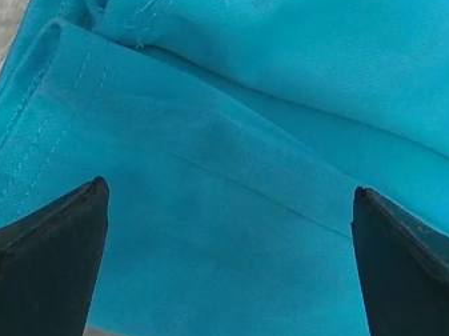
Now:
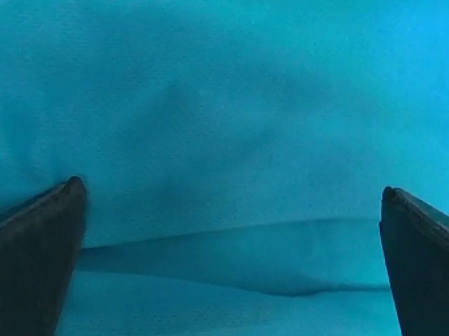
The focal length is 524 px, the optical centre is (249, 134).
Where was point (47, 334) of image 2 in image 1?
on the gripper
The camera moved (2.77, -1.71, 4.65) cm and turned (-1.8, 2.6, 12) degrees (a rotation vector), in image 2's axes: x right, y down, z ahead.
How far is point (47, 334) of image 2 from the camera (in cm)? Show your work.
Same point in image 1: it moves with the camera, so can't triangulate
Estimated depth ≈ 12.5 cm
